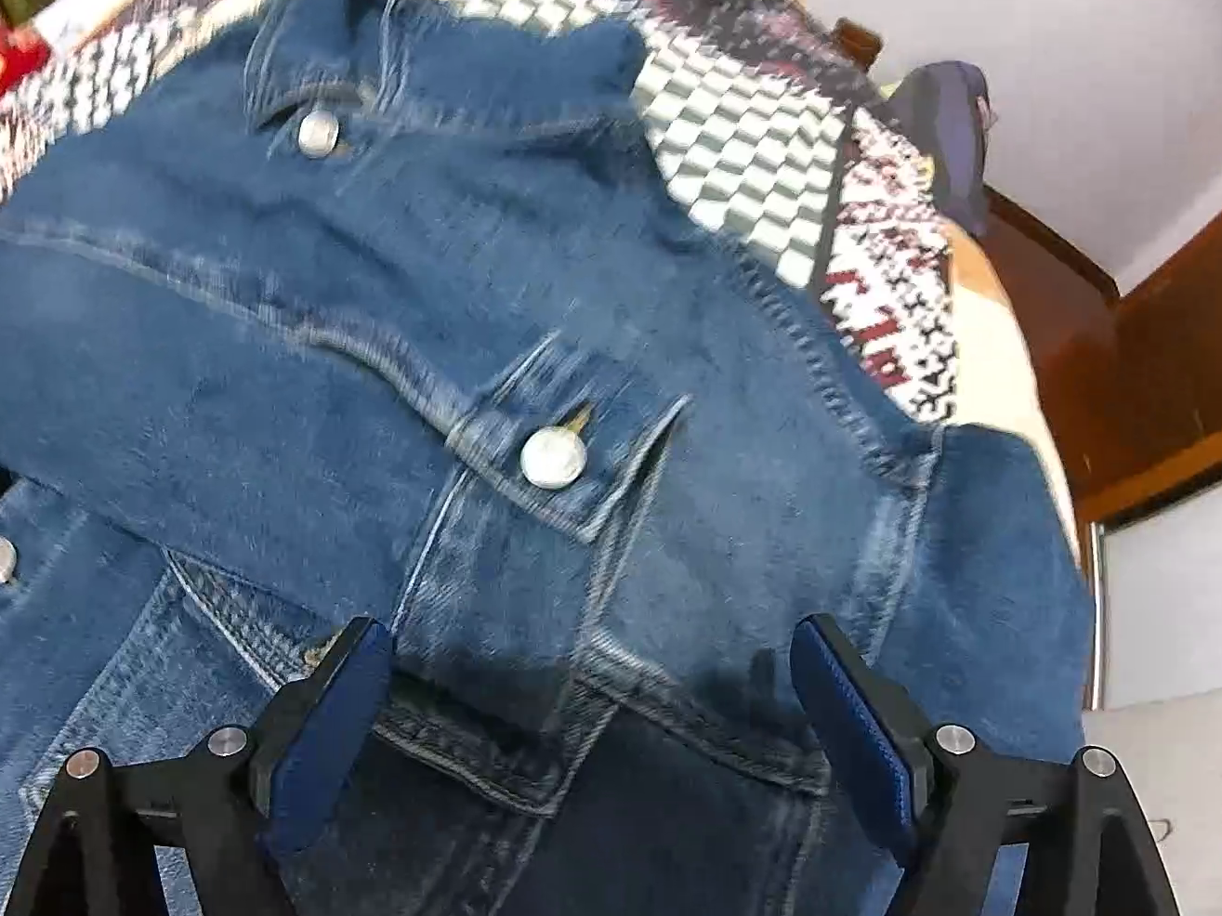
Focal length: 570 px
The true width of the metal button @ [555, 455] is 1.7 cm.
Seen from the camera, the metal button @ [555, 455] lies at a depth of 15.3 cm.
